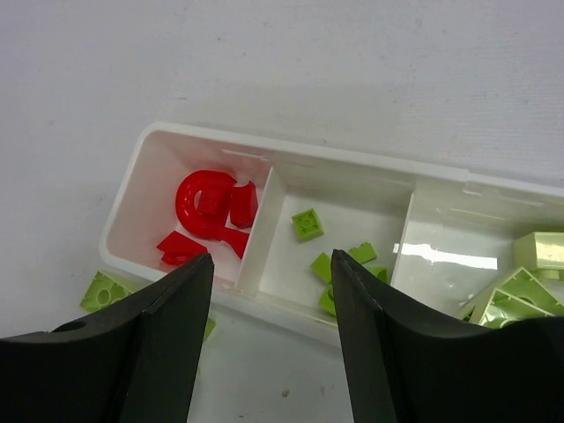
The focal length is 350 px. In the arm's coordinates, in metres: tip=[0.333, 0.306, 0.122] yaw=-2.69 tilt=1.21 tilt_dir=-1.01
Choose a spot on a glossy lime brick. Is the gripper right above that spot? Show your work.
Glossy lime brick: at (320, 266)
Going straight down, the gripper lands at: (315, 283)
Offset right in the image ≈ 0.006 m
Offset up in the image ≈ 0.008 m
Image right, in the arm's axes = (cos(yaw), sin(yaw)) = (cos(-2.69), sin(-2.69)) = (-0.900, -0.436)
Image up, in the arm's axes = (-sin(yaw), cos(yaw)) = (0.436, -0.900)
Move = offset right × image right + offset up × image up = 0.006 × (-0.900, -0.436) + 0.008 × (0.436, -0.900) = (-0.002, -0.010) m
Goal = tip + move = (0.333, 0.306) + (-0.002, -0.010) = (0.331, 0.296) m
Length of the move = √((-0.002)² + (-0.010)²) = 0.010 m
Lined up (within 0.02 m)? 0.010 < 0.02, so yes
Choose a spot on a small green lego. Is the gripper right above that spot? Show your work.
Small green lego: at (306, 222)
Going straight down, the gripper lands at: (315, 283)
Offset right in the image ≈ -0.001 m
Offset up in the image ≈ 0.038 m
Image right, in the arm's axes = (cos(yaw), sin(yaw)) = (cos(-2.69), sin(-2.69)) = (-0.900, -0.436)
Image up, in the arm's axes = (-sin(yaw), cos(yaw)) = (0.436, -0.900)
Move = offset right × image right + offset up × image up = -0.001 × (-0.900, -0.436) + 0.038 × (0.436, -0.900) = (0.017, -0.034) m
Goal = tip + move = (0.333, 0.306) + (0.017, -0.034) = (0.350, 0.272) m
Length of the move = √(0.017² + (-0.034)²) = 0.038 m
Lined up (within 0.02 m)? 0.038 ≥ 0.02, so no
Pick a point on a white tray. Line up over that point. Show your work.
White tray: at (441, 225)
Going straight down, the gripper lands at: (315, 283)
Offset right in the image ≈ 0.084 m
Offset up in the image ≈ 0.033 m
Image right, in the arm's axes = (cos(yaw), sin(yaw)) = (cos(-2.69), sin(-2.69)) = (-0.900, -0.436)
Image up, in the arm's axes = (-sin(yaw), cos(yaw)) = (0.436, -0.900)
Move = offset right × image right + offset up × image up = 0.084 × (-0.900, -0.436) + 0.033 × (0.436, -0.900) = (-0.061, -0.066) m
Goal = tip + move = (0.333, 0.306) + (-0.061, -0.066) = (0.272, 0.240) m
Length of the move = √((-0.061)² + (-0.066)²) = 0.090 m
Lined up already (within 0.02 m)? 0.090 ≥ 0.02, so no
